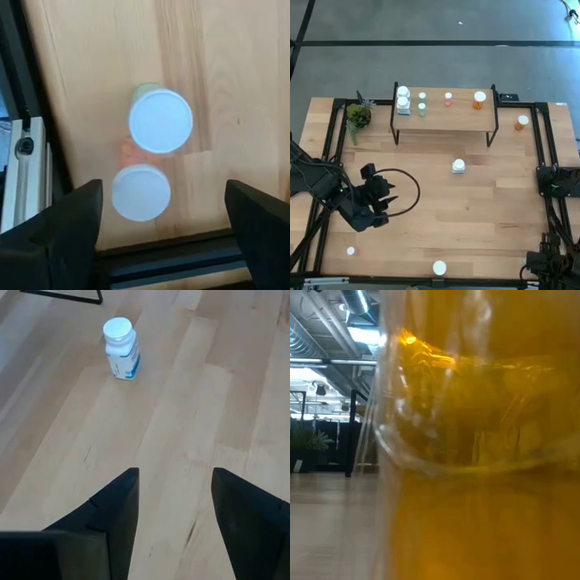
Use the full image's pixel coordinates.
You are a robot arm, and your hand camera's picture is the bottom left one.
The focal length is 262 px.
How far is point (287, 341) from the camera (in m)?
0.421
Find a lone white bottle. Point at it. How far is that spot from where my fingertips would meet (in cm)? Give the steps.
Where the fingertips would meet: at (175, 483), depth: about 11.0 cm
Lone white bottle: at (120, 349), depth: about 36.1 cm
Ahead = object depth - fingertip depth = 36.1 - 11.0 = 25.1 cm
Right of the fingertips: about -5.2 cm
Down from the fingertips: about -14.1 cm
Straight-line distance = sqrt(ahead^2 + right^2 + down^2) = sqrt(25.1^2 + (-5.2)^2 + (-14.1)^2) = 29.3 cm
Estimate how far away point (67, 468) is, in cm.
36.2
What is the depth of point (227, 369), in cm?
40.8
